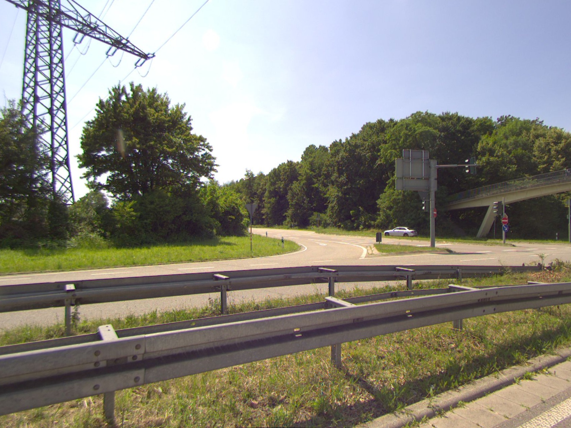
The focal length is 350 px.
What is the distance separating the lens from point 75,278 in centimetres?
979

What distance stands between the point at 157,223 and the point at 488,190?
4139cm

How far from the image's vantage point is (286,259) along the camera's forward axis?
16025mm

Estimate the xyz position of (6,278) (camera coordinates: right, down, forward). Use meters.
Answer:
(-8.27, 1.83, 10.21)

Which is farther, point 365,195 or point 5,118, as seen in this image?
point 365,195

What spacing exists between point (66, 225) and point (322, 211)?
62.7m

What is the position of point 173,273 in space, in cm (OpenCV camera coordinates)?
(-348, 179, 1089)

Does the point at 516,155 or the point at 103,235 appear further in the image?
the point at 516,155

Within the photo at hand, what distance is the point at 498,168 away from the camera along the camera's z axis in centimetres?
5086

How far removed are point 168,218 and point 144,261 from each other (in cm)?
841

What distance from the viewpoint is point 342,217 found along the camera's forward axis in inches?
2729

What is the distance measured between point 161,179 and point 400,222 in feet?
126

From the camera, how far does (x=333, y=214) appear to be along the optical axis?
2797 inches

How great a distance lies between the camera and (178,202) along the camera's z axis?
2364 cm

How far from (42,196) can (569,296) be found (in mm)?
25086

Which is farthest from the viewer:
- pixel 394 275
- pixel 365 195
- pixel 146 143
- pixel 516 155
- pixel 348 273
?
pixel 365 195

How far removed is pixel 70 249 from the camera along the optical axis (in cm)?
1641

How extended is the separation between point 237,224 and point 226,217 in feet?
8.92

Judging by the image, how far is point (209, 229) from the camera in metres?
28.3

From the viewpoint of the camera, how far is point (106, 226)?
2096 centimetres

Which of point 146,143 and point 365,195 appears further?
point 365,195

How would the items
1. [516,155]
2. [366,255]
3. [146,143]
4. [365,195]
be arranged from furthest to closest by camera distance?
[365,195], [516,155], [146,143], [366,255]

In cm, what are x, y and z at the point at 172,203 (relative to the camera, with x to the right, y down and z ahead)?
(-755, -68, 2323)
